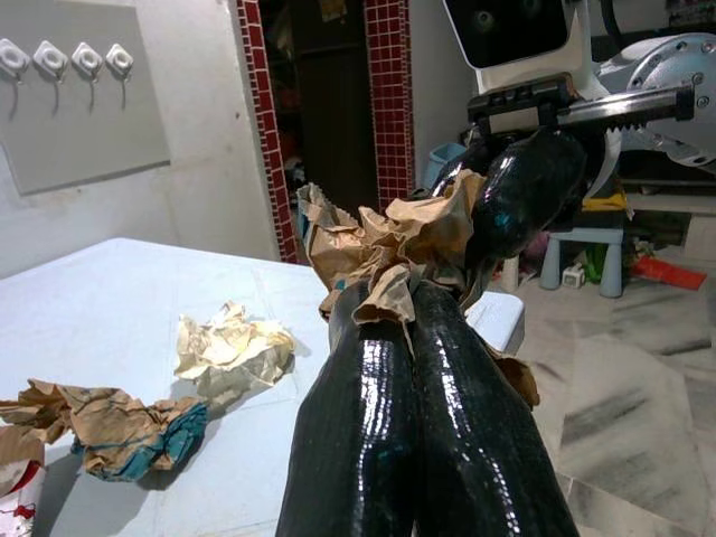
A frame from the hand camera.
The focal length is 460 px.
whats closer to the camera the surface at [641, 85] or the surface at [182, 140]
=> When the surface at [641, 85] and the surface at [182, 140] are compared by distance to the camera, the closer is the surface at [641, 85].
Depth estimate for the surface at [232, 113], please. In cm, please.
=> The picture puts the surface at [232, 113] at a depth of 107.0 centimeters.
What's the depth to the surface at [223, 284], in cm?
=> In this image, the depth of the surface at [223, 284] is roughly 62.0 centimeters.
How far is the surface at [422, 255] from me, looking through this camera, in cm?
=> The camera depth at the surface at [422, 255] is 11.3 centimeters.
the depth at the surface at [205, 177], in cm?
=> The camera is separated from the surface at [205, 177] by 102.5 centimeters.
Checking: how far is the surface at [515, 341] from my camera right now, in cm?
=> The depth of the surface at [515, 341] is 46.4 centimeters.
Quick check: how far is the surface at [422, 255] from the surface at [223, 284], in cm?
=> The distance of the surface at [422, 255] from the surface at [223, 284] is about 54.9 centimeters.
